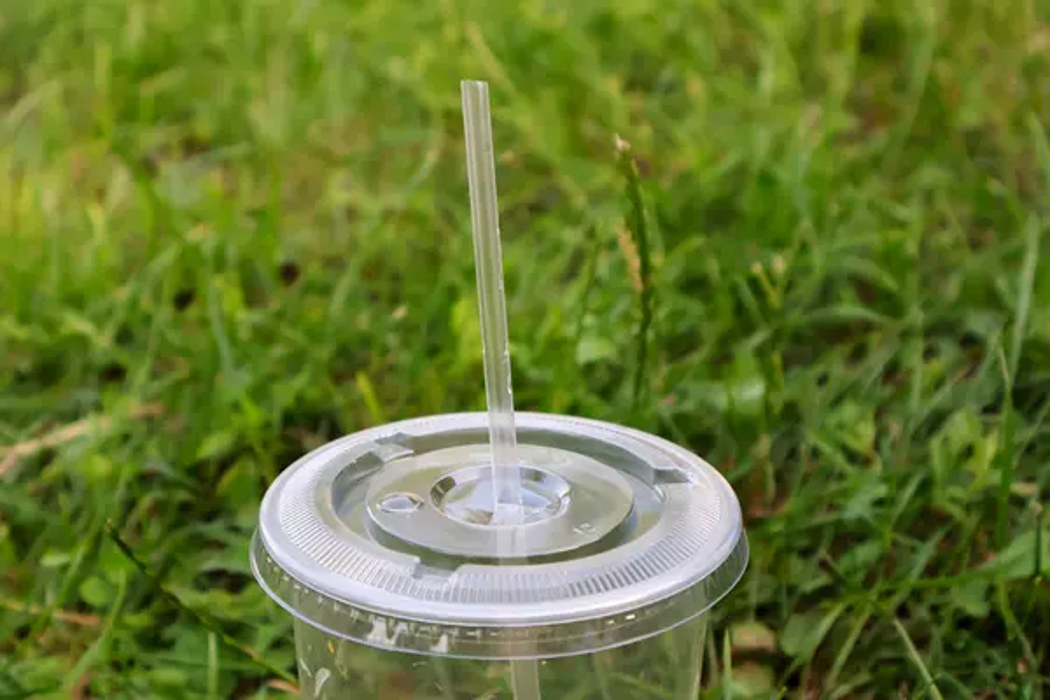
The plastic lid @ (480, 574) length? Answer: Approximately 9.5 centimeters.
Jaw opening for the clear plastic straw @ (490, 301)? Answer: Approximately 0.5 centimeters.
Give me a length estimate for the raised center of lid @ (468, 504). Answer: Approximately 5.5 centimeters.
